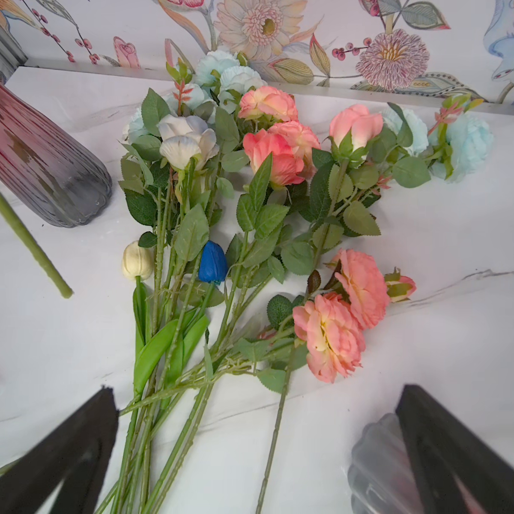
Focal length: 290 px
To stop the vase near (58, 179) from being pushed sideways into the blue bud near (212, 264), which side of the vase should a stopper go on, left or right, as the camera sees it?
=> right
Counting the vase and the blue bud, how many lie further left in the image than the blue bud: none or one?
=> one
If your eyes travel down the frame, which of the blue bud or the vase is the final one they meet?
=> the blue bud
